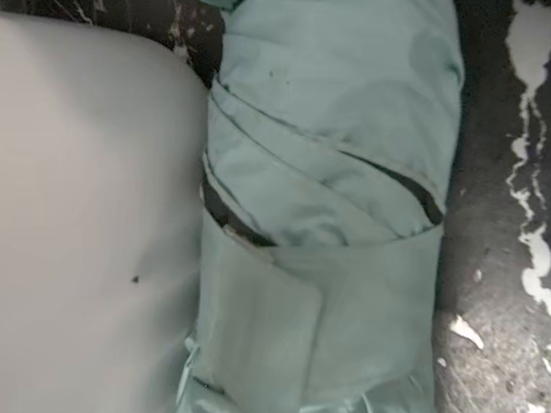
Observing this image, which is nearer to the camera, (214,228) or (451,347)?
(214,228)

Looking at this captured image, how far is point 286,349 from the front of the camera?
103 millimetres

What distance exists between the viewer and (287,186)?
0.103m

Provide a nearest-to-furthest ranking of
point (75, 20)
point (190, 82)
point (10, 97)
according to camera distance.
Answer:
point (10, 97)
point (190, 82)
point (75, 20)

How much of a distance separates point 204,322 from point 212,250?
0.017 metres

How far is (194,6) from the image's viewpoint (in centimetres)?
15.4

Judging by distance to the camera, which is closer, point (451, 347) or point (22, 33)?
point (22, 33)

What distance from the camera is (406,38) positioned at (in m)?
0.097

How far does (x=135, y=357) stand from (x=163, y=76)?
6.7 cm

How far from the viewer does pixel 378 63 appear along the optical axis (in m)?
0.097

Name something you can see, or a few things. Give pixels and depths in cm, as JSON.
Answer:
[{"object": "mint umbrella", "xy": [319, 203], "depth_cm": 10.1}]

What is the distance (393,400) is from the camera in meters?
0.107

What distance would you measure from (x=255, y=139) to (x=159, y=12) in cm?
7.9

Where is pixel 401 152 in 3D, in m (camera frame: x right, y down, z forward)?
(0.027, -0.011, 0.101)

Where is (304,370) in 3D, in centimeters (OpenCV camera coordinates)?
(0.7, 3.1, 10.2)

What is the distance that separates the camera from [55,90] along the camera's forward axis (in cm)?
10.8

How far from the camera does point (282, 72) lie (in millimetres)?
102

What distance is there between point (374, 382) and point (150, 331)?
0.057 metres
